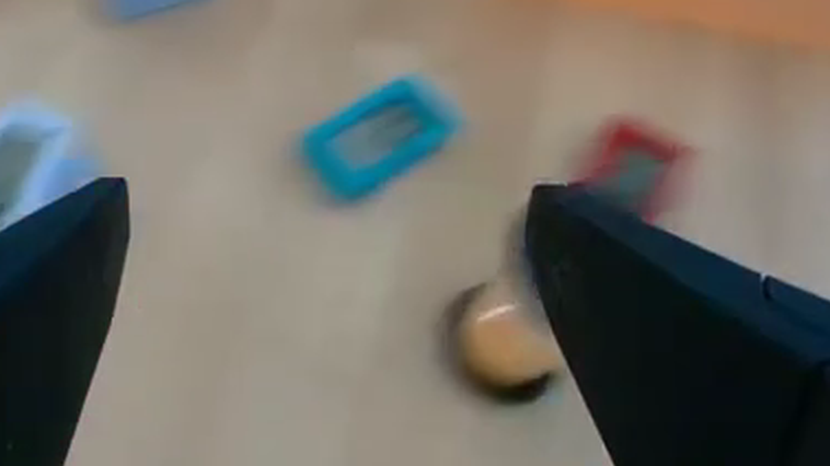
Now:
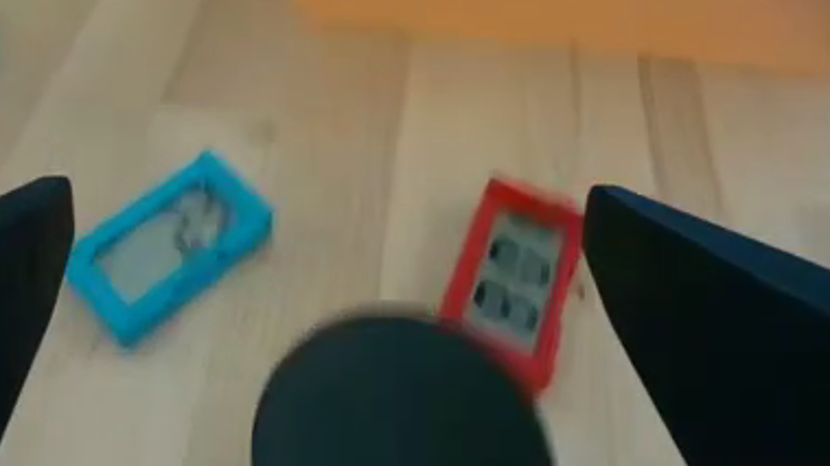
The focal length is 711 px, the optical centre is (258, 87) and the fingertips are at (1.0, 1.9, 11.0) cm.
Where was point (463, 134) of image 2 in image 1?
[593, 82]
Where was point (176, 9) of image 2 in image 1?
out of view
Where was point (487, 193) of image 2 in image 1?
[610, 129]
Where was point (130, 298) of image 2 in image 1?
[353, 168]
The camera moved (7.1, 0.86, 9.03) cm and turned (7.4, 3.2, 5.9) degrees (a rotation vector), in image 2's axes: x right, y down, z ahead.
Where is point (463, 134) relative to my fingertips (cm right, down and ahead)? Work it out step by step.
Same point in image 1: (593, 82)
Lens distortion: small
Corrected for the turn = (593, 82) rotated by (-7.4, -3.2, -5.9) degrees = (549, 141)
Disparity in x = 549 - 463 = 86 px
Pixels from centre = 549 - 258 = 291 px
Depth = (focal length * move right - pixels from centre * move ahead) / disparity = (711 * 7.1 - 291 * 9.03) / 86 = (5048.1 - 2627.73) / 86 = 2420.37 / 86 = 28.1 cm
Right of the camera = (x - centre x) * depth / focal length = (463 - 258) * 28.1 / 711 = 8.1 cm
Down from the camera = (y - centre y) * depth / focal length = (134 - 87) * 28.1 / 711 = 1.9 cm
From the fingertips = (right, down, depth) - fingertips = (8.1, 1.9, 28.1) - (1.0, 1.9, 11.0) = (7.1, 0.0, 17.1) cm
Between the fingers? no
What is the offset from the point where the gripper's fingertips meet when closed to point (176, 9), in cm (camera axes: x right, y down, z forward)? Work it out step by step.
Same point in image 1: out of view, so can't triangulate
Depth by eye: about 31.9 cm
Right of the camera = (x - centre x) * depth / focal length = (176 - 258) * 31.9 / 711 = -3.7 cm
Down from the camera = (y - centre y) * depth / focal length = (9 - 87) * 31.9 / 711 = -3.5 cm
From the fingertips = (right, down, depth) - fingertips = (-3.7, -3.5, 31.9) - (1.0, 1.9, 11.0) = (-4.7, -5.4, 20.9) cm
Between the fingers? no
